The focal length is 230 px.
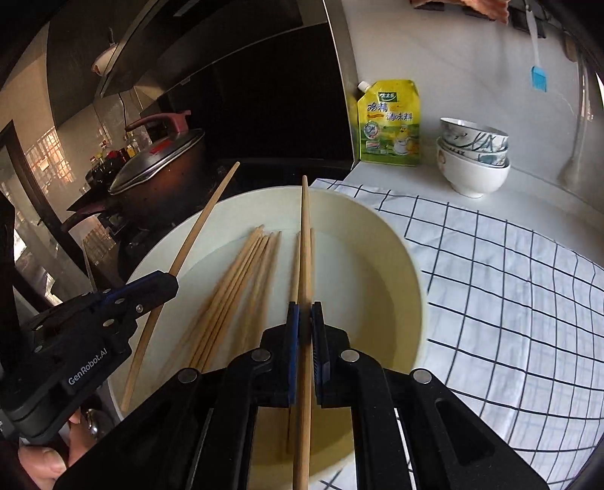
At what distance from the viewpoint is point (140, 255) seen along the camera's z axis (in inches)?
12.55

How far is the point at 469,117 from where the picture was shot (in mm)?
280

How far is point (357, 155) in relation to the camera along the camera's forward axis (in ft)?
1.399

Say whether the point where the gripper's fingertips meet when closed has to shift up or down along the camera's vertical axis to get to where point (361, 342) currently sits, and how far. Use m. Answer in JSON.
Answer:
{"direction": "down", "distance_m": 0.033}

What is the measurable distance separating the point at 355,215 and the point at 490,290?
17.7 centimetres

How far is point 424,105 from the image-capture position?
1.046ft

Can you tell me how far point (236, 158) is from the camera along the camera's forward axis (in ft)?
1.923

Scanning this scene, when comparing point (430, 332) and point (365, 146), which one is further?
point (365, 146)

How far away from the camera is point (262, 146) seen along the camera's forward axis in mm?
508

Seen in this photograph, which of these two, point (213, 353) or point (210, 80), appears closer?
point (213, 353)

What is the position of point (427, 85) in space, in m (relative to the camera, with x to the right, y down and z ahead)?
(0.224, -0.310, 0.288)

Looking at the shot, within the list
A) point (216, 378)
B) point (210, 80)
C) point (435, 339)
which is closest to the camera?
point (216, 378)

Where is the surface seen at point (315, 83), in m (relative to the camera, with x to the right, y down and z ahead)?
(0.021, -0.311, 0.328)

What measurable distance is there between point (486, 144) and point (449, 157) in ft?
0.215

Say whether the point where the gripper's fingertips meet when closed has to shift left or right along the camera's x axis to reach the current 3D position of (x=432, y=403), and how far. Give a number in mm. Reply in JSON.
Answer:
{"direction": "right", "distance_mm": 38}

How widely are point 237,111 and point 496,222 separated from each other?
564 mm

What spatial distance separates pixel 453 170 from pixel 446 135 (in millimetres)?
55

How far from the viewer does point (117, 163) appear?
1.255 ft

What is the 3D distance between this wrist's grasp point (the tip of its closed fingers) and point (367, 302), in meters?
0.092

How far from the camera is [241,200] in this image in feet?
0.884

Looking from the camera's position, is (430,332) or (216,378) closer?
(216,378)

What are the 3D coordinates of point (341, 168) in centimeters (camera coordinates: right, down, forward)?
(7.5, -17.6, 43.2)

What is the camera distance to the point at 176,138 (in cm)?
28.7

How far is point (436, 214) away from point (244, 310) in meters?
0.270

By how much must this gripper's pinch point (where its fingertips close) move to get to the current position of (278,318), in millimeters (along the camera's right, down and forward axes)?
(-24, 20, 79)

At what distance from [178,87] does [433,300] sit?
78.6cm

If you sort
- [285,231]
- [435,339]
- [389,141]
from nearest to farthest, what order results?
[435,339], [285,231], [389,141]
